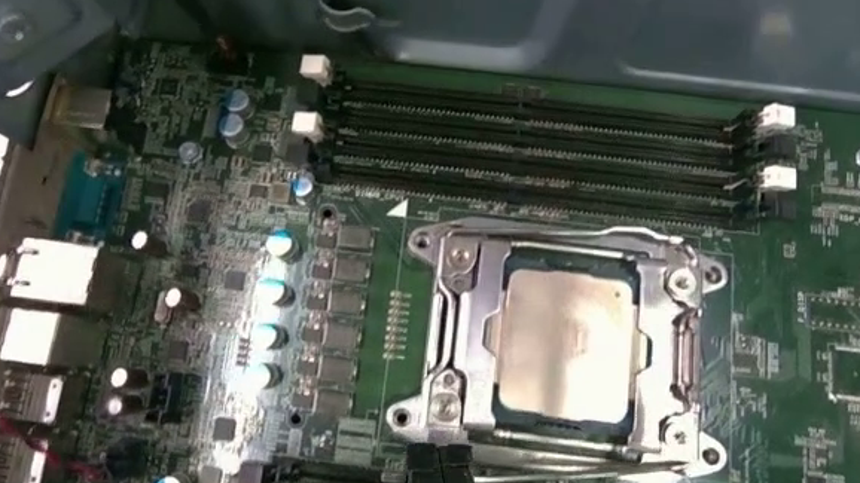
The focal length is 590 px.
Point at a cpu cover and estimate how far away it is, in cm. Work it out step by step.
Position in the image: (665, 342)
Endpoints: (431, 323), (700, 354)
Apparent span = sqrt((700 - 431)^2 + (354 - 323)^2) = 271 px
True span ≈ 8.2 cm
Depth = focal length * true span / apparent span = 590 * 8.2 / 271 = 17.9 cm
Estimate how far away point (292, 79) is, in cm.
20.5
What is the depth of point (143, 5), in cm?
17.8
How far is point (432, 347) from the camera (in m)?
0.181
